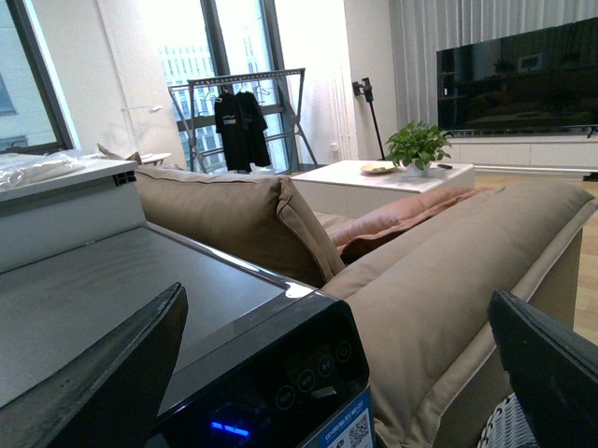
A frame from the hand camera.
What distance is there between the spot at pixel x=188, y=276 and the QR code at x=359, y=430? -> 25.9 cm
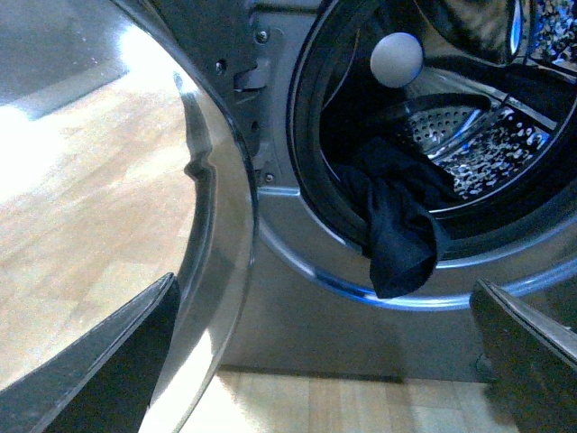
What distance is there between the clothes at x=397, y=230 and the spot at pixel x=517, y=39? -> 54.3 cm
